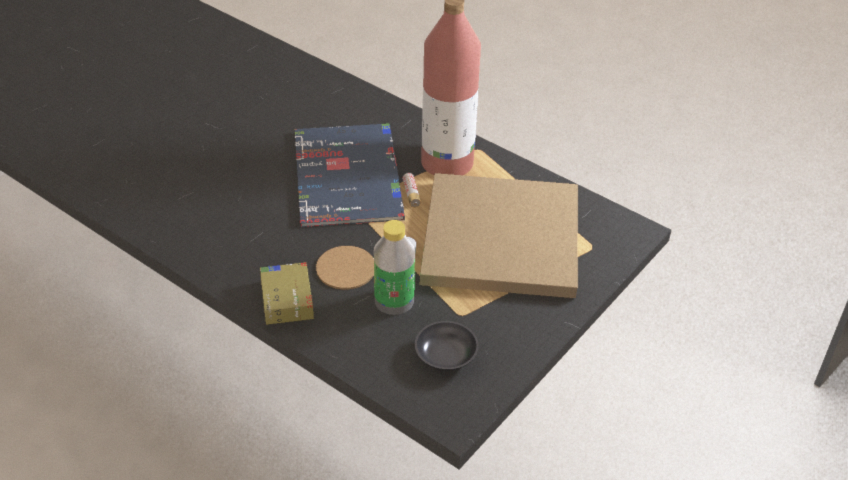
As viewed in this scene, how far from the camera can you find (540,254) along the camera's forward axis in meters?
1.700

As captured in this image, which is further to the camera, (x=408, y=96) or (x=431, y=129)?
(x=408, y=96)

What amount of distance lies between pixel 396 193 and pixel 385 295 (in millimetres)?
256

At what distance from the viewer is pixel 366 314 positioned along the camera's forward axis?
1.637 m

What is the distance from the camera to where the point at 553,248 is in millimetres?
1710

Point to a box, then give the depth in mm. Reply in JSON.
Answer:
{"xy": [286, 293], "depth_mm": 1623}

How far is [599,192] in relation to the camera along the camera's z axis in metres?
2.761

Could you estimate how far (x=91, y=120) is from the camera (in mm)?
1959

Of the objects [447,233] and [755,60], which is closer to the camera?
[447,233]

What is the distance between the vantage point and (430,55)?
1.715m

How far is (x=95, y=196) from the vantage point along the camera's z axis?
1814 mm

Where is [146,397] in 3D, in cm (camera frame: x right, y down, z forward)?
(-56.1, 31.9, 227.4)

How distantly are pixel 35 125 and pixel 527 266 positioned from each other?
90.1 centimetres

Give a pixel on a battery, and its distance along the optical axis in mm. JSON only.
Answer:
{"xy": [411, 190], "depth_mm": 1810}

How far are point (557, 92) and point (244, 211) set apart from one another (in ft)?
4.815

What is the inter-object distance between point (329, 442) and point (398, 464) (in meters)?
0.145

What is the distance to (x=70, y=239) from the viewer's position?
260.5 cm

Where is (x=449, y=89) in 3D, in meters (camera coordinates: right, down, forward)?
(0.039, -0.233, 1.739)

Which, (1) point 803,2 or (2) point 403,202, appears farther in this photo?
(1) point 803,2
